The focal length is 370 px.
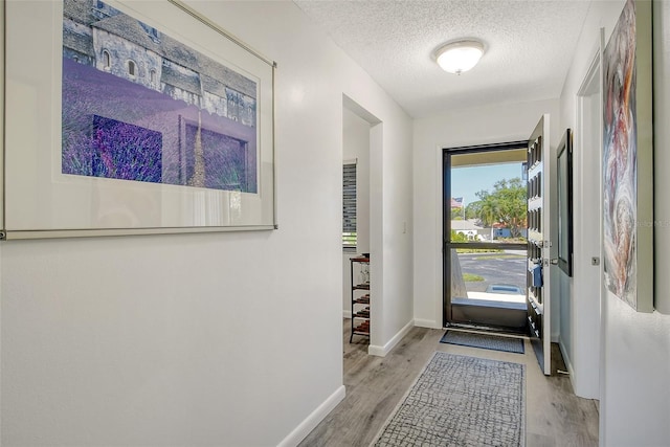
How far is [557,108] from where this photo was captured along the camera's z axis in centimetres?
366

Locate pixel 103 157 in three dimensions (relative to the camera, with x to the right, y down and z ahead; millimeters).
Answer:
(-681, -194, 1093)

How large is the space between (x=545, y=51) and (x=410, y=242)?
2.20m

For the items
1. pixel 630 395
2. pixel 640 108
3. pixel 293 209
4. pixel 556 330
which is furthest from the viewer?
pixel 556 330

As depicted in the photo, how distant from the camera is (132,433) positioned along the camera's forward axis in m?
1.21

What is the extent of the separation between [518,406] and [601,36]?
7.13 ft

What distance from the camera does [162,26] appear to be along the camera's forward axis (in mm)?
1287

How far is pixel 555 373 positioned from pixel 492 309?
121 cm

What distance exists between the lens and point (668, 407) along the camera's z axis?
3.23 feet

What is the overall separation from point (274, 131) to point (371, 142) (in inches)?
68.3

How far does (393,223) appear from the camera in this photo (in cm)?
363

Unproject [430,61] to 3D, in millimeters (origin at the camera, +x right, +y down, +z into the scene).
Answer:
(720, -1220, 2797)

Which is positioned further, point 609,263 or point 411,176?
point 411,176

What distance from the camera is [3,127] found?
89 centimetres

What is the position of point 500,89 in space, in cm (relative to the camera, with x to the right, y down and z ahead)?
(153, -124, 343)

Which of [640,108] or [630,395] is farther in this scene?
[630,395]

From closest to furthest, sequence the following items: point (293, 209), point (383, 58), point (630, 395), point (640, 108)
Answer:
1. point (640, 108)
2. point (630, 395)
3. point (293, 209)
4. point (383, 58)

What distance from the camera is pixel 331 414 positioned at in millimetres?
2359

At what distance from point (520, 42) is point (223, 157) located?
219cm

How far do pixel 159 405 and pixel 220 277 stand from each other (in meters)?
0.50

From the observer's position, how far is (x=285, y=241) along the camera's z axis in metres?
1.97

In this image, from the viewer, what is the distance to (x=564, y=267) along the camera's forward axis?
292cm

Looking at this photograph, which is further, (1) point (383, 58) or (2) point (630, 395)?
(1) point (383, 58)
